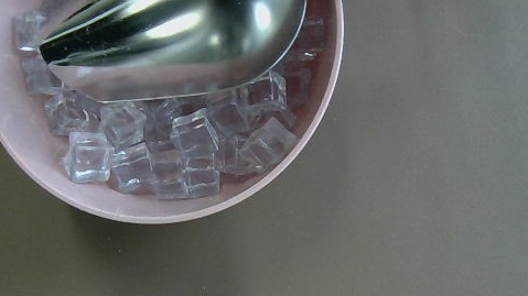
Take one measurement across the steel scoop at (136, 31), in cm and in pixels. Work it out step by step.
Physical size ≈ 14.7 cm
Edge pixels: (44, 31), (298, 31)
Size in the image = 298 - 44 = 254 px
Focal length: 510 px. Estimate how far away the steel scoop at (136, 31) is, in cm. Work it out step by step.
Distance from the camera = focal length × physical size / size in the image = 510 × 14.7 / 254 = 29.5 cm
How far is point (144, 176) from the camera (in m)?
0.33
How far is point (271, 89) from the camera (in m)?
0.30
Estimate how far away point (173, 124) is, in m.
0.32
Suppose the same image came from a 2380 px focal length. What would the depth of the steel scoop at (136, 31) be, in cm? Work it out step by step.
Distance from the camera = focal length × physical size / size in the image = 2380 × 14.7 / 254 = 137.7 cm
